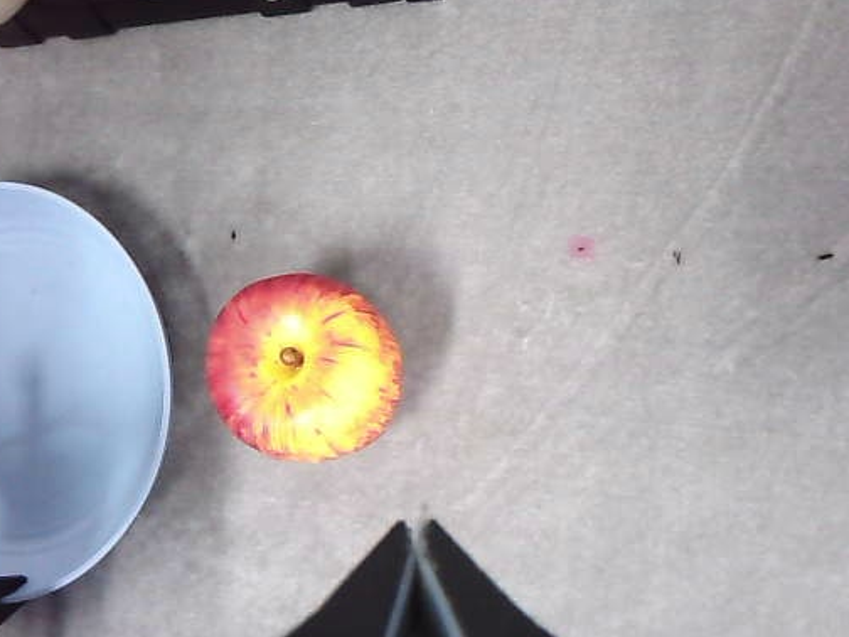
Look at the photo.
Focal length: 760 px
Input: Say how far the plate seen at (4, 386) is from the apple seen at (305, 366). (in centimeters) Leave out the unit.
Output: 20.6
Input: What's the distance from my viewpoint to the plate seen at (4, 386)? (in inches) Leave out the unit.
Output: 15.6
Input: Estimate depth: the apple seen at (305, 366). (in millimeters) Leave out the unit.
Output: 284
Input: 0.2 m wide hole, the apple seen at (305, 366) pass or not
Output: yes
